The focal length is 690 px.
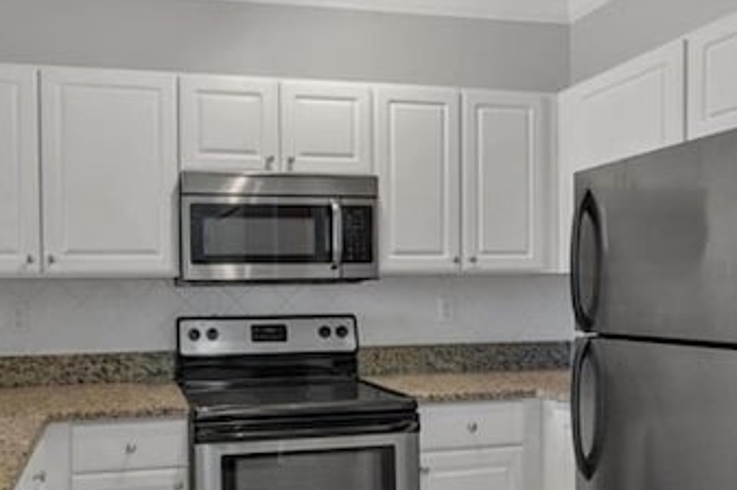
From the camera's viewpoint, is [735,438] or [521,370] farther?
[521,370]

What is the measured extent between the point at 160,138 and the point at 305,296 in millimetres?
890

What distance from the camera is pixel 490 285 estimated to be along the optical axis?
3.22m

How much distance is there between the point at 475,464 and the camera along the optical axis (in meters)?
2.46

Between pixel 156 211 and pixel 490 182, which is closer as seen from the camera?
pixel 156 211

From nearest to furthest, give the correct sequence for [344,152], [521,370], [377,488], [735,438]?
[735,438] → [377,488] → [344,152] → [521,370]

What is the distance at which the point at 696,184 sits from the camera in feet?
6.01

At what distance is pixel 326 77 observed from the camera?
300cm

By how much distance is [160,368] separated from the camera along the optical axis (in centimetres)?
264

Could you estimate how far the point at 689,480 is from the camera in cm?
180

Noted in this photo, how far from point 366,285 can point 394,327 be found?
0.73 feet

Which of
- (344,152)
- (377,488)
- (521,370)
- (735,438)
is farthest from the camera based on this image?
(521,370)

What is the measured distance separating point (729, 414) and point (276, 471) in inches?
47.8

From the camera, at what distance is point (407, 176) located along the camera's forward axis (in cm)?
276

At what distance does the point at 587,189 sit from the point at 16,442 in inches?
67.8

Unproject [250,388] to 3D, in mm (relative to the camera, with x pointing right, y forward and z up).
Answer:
(-444, 2531, -538)

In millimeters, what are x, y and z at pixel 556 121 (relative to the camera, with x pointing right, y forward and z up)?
(722, 3000, 480)

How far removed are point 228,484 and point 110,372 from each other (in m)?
0.81

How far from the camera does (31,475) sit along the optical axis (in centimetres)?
161

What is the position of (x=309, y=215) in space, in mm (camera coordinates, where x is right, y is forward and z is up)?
(-221, 2523, 104)

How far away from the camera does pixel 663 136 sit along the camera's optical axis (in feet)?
8.18

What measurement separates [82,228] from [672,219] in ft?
5.85
